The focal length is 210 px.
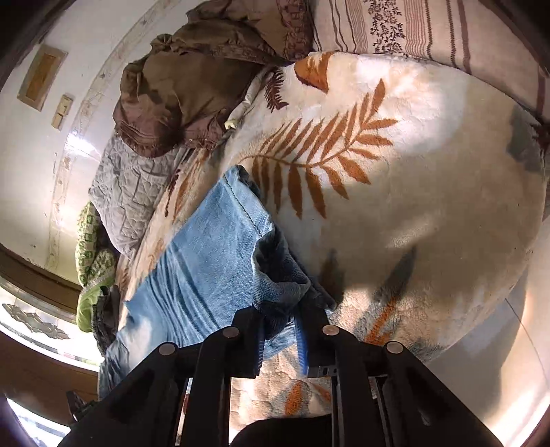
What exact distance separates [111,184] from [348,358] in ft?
2.480

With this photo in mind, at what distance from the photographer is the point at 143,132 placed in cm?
33.7

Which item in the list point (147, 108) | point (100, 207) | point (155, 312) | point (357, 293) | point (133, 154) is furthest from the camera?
point (100, 207)

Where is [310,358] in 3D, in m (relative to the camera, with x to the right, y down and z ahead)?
(0.011, 0.045, 0.067)

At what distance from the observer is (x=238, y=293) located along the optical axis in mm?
145

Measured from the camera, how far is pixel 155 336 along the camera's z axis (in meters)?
0.240

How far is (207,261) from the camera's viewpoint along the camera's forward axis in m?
0.176

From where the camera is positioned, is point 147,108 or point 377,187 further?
point 147,108

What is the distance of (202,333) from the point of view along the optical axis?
16.0 cm

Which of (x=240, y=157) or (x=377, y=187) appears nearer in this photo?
(x=377, y=187)

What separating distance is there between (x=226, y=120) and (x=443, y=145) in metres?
0.365

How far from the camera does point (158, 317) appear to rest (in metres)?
0.236

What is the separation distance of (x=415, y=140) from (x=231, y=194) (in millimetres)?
144

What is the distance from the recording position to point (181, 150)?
47.4 centimetres

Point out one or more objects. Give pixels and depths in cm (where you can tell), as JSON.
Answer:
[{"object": "jeans", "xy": [213, 254], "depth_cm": 17.3}, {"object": "green patterned cloth", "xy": [92, 240]}]

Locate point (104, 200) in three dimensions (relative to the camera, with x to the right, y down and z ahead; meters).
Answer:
(-0.625, -0.125, 0.556)

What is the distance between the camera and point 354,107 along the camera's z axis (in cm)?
14.7

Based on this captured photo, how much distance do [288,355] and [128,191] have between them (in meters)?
0.590
